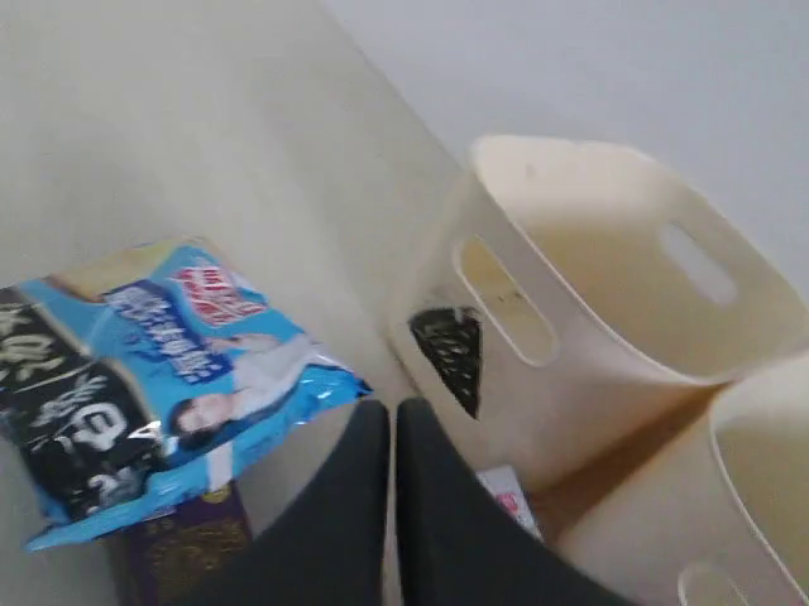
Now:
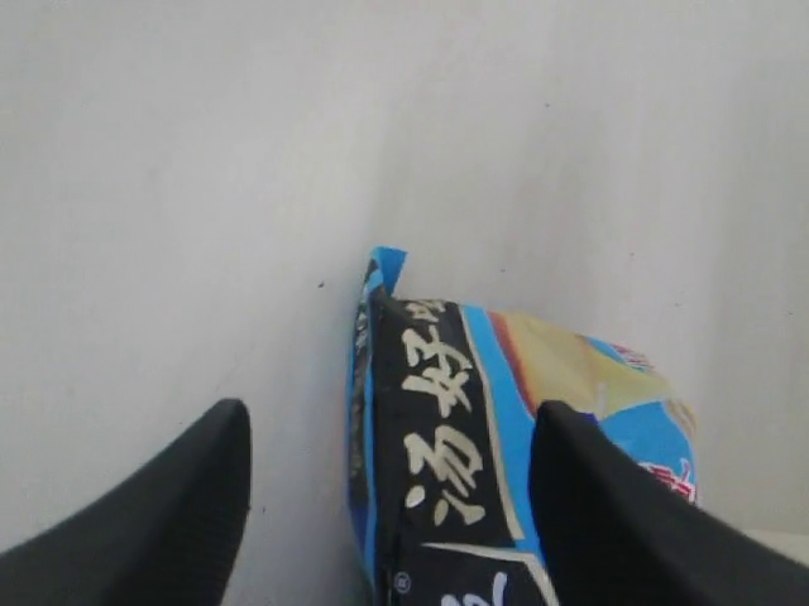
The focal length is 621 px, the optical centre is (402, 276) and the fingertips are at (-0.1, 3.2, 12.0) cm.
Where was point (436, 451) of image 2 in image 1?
[6, 351]
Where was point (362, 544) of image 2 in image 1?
out of view
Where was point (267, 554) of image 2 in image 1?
out of view
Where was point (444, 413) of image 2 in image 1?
[6, 333]
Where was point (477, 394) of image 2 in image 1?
[32, 313]
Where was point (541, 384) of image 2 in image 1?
[93, 286]
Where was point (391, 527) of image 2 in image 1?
out of view
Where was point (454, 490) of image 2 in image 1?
[31, 361]
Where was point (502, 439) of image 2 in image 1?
[65, 322]
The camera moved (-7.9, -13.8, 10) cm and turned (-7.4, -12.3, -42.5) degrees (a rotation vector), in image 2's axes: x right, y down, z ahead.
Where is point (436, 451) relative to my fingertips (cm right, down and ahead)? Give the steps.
In image 1: (6, 351)
Lens distortion: small
Without the rotation = (6, 351) rotated by (7.4, 12.3, 42.5) degrees = (232, 55)
Disparity in y = 55 - 451 = -396 px
Pixels from centre = 55 - 276 = -221 px
Depth = (focal length * move down - pixels from centre * move ahead) / disparity = (621 * (-13.8) - (-221) * 10) / (-396) = (-8569.8 - (-2210)) / (-396) = -6359.8 / (-396) = 16.1 cm
Right of the camera = (x - centre x) * depth / focal length = (436 - 402) * 16.1 / 621 = 0.9 cm
Down from the camera = (y - centre y) * depth / focal length = (451 - 276) * 16.1 / 621 = 4.5 cm
Offset = (right, down, depth) - fingertips = (0.9, 4.5, 16.1) - (-0.1, 3.2, 12.0) = (1.0, 1.3, 4.1) cm
If I closed now, would that point be between the fingertips? no
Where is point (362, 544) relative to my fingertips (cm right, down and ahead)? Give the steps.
In image 1: out of view, so can't triangulate
Depth by eye: about 15.7 cm
Right of the camera = (x - centre x) * depth / focal length = (362 - 402) * 15.7 / 621 = -1.0 cm
Down from the camera = (y - centre y) * depth / focal length = (544 - 276) * 15.7 / 621 = 6.8 cm
Offset = (right, down, depth) - fingertips = (-1.0, 6.8, 15.7) - (-0.1, 3.2, 12.0) = (-0.9, 3.6, 3.7) cm
If I closed now, would that point be between the fingertips? no
